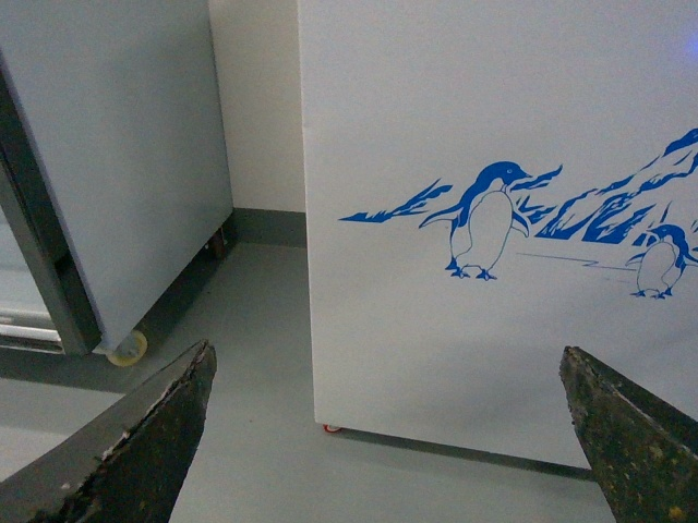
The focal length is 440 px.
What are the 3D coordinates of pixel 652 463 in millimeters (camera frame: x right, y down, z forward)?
(52, 33, 73)

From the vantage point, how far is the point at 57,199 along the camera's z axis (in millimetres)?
553

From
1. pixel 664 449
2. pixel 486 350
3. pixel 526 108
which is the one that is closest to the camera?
pixel 664 449

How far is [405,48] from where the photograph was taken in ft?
1.142

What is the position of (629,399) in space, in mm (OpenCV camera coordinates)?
(51, 24, 79)

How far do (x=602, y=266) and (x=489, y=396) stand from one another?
21.4cm

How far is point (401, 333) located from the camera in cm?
49.9

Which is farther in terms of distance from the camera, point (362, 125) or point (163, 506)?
point (362, 125)

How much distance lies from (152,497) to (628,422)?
0.282 feet

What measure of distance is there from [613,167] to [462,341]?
0.229m

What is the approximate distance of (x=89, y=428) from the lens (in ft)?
0.227

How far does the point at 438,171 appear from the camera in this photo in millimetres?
393

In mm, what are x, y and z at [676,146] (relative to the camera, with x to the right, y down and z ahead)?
(264, -98, 347)

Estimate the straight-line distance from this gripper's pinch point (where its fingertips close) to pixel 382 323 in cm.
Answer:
39.8

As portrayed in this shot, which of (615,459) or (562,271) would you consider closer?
(615,459)

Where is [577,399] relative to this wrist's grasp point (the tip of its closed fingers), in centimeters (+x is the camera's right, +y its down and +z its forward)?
(4.0, 0.7, -0.9)

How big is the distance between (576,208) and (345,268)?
229 mm

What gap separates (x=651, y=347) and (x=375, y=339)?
0.288 m

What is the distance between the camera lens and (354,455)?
0.643m

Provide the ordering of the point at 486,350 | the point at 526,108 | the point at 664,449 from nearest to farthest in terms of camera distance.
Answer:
1. the point at 664,449
2. the point at 526,108
3. the point at 486,350

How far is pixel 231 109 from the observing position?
3.292 ft

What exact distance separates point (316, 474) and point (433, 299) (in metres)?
0.334

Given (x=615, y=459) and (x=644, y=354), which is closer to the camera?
(x=615, y=459)

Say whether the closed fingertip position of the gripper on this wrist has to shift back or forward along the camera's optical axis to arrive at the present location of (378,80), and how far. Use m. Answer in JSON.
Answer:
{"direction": "forward", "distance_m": 0.262}

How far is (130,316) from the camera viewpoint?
73.0cm

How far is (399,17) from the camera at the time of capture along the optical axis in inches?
13.34

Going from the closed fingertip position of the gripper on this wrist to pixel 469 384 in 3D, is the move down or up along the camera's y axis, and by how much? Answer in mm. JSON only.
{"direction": "down", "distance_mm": 120}
